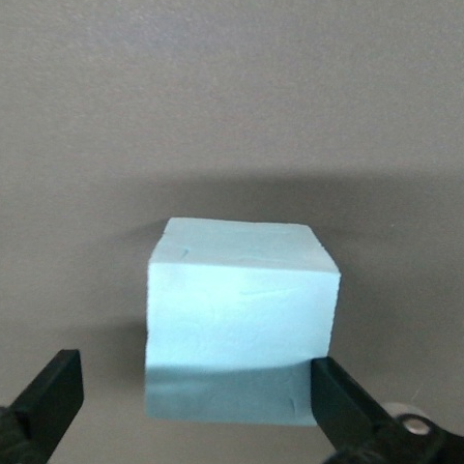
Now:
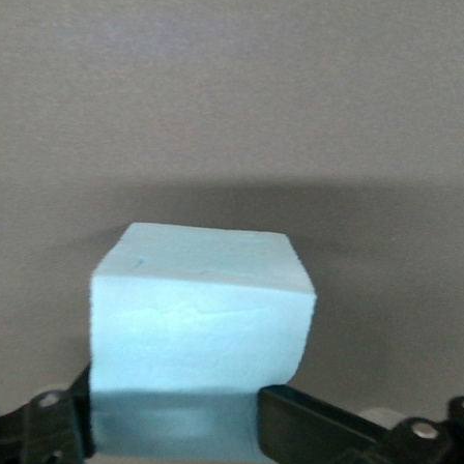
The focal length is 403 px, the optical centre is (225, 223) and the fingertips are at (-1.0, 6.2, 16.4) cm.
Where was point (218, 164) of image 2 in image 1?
[229, 163]
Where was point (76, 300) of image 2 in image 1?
[106, 290]
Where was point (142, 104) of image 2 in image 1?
[159, 111]
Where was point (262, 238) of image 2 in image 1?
[288, 229]
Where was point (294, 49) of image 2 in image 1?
[294, 56]
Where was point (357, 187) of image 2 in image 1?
[357, 179]
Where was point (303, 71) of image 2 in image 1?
[304, 76]
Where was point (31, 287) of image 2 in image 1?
[66, 279]
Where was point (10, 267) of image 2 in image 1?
[48, 262]
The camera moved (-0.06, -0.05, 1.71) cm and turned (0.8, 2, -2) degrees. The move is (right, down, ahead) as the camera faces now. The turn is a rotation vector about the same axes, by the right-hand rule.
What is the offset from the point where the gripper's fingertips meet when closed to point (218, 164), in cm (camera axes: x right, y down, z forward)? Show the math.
In image 1: (229, 163)
Lens distortion: small
With the camera's turn undone = (229, 163) rotated by (-0.8, -2, 2) degrees = (217, 169)
Disparity in y = 169 - 164 = 5 px, too small to triangulate
Estimated depth ≈ 15.6 cm
Right of the camera = (x - centre x) * depth / focal length = (218 - 225) * 15.6 / 403 = -0.3 cm
Down from the camera = (y - centre y) * depth / focal length = (164 - 223) * 15.6 / 403 = -2.3 cm
From the fingertips = (right, down, depth) - fingertips = (-0.3, -2.3, 15.6) - (-1.0, 6.2, 16.4) = (0.7, -8.5, -0.8) cm
Would the fingertips close on that exact spot? no
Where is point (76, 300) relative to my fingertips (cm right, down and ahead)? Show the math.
In image 1: (106, 290)
Lens distortion: small
With the camera's turn undone = (106, 290) rotated by (-0.8, -2, 2) degrees = (88, 292)
Disparity in x = 88 - 76 = 12 px
Pixels from centre = 88 - 225 = -137 px
Depth = (focal length * move right - pixels from centre * move ahead) / disparity = (403 * (-0.06) - (-137) * 1.71) / 12 = (-24.18 - (-234.27)) / 12 = 210.09 / 12 = 17.5 cm
Right of the camera = (x - centre x) * depth / focal length = (76 - 225) * 17.5 / 403 = -6.5 cm
Down from the camera = (y - centre y) * depth / focal length = (300 - 223) * 17.5 / 403 = 3.3 cm
From the fingertips = (right, down, depth) - fingertips = (-6.5, 3.3, 17.5) - (-1.0, 6.2, 16.4) = (-5.5, -2.9, 1.1) cm
Would the fingertips close on that exact spot? no
